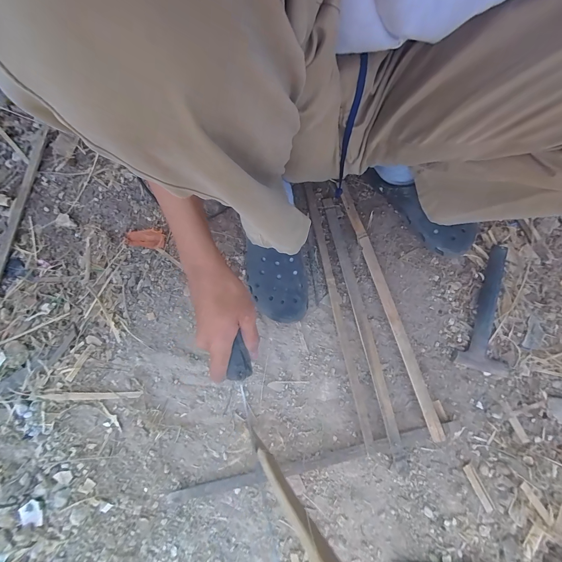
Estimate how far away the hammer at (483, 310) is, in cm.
52.4
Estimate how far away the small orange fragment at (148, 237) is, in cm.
57.9
